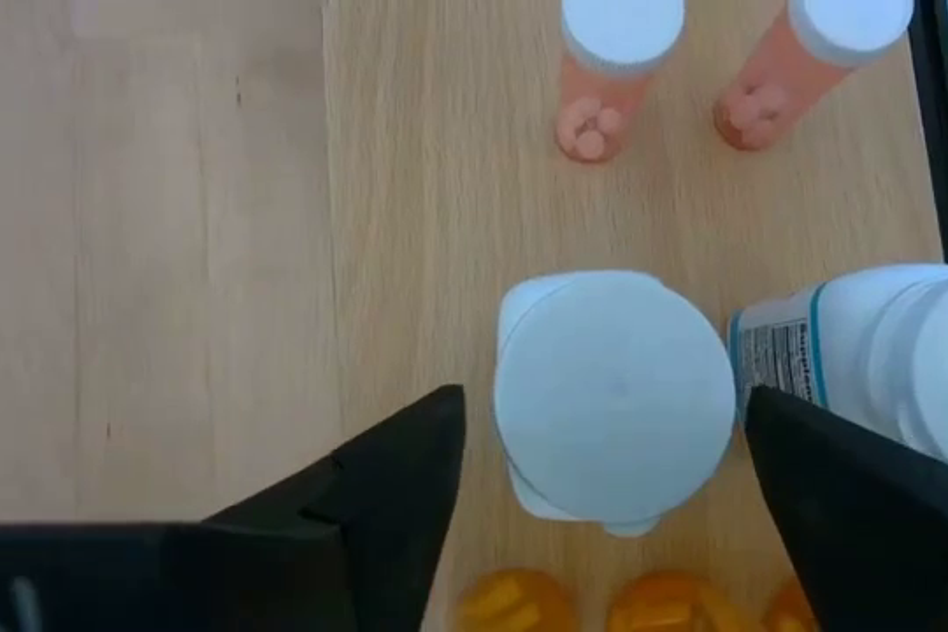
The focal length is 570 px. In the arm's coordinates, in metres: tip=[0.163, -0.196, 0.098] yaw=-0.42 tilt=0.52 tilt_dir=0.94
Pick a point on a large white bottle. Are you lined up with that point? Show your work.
Large white bottle: pixel (615, 395)
Going straight down, the gripper lands at: (605, 420)
Error right in the image ≈ -0.003 m
Error up in the image ≈ 0.004 m
Image right, in the arm's axes = (cos(yaw), sin(yaw)) = (cos(-0.42), sin(-0.42)) = (0.913, -0.408)
Image up, in the arm's axes = (-sin(yaw), cos(yaw)) = (0.408, 0.913)
Move = error right × image right + error up × image up = -0.003 × (0.913, -0.408) + 0.004 × (0.408, 0.913) = (-0.001, 0.005) m
New position = tip + move = (0.163, -0.196) + (-0.001, 0.005) = (0.162, -0.191) m
Distance to move = √((-0.001)² + 0.005²) = 0.005 m
Lined up (within 0.02 m)? 0.005 < 0.02, so yes
